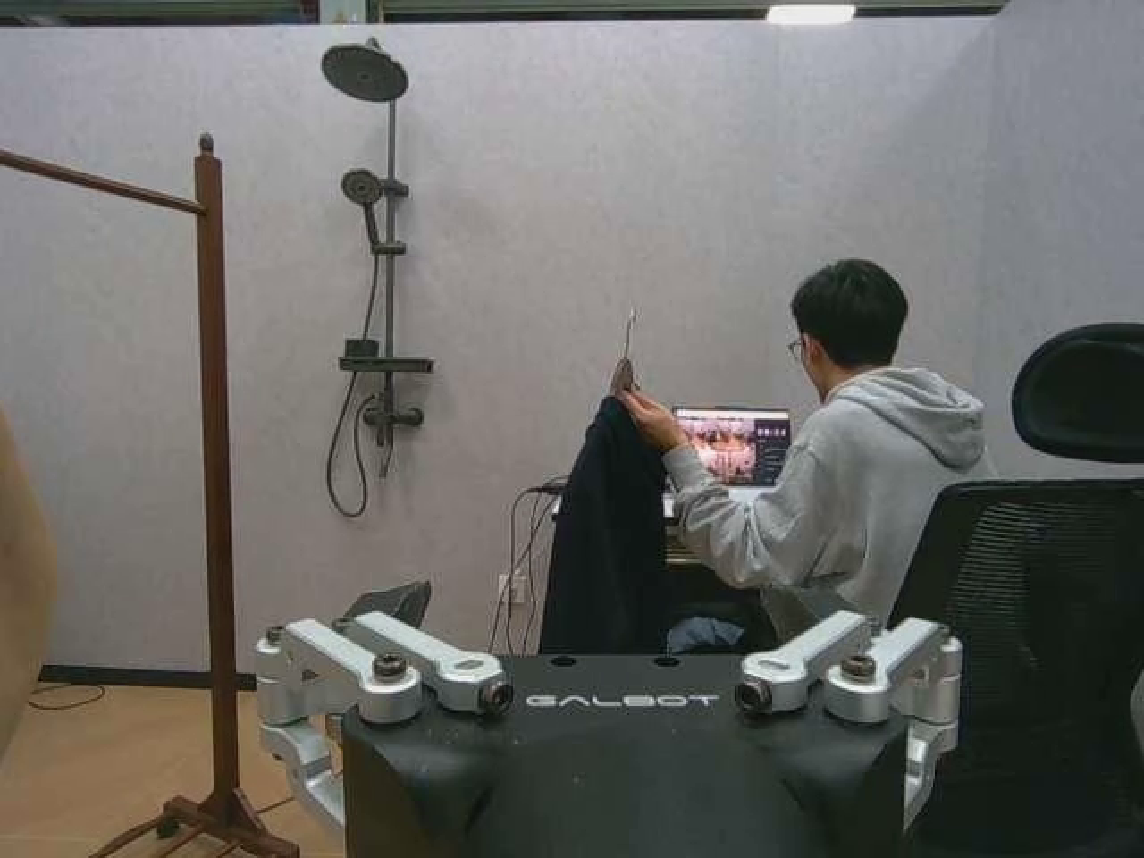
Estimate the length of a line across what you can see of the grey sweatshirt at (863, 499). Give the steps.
True span: about 48.0 cm
Edge pixels: (707, 563), (985, 451)
Span in pixels = sqrt((985 - 707)^2 + (563 - 451)^2) = 300 px
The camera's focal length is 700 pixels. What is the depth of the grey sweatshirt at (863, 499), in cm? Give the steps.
Distance from the camera = focal length * true span / span in pixels = 700 * 48.0 / 300 = 112.0 cm
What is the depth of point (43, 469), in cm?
235.3
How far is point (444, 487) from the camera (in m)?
2.268
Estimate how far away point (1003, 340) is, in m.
1.986
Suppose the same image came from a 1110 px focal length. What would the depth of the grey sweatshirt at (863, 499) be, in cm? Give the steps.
Distance from the camera = focal length * true span / span in pixels = 1110 * 48.0 / 300 = 177.6 cm
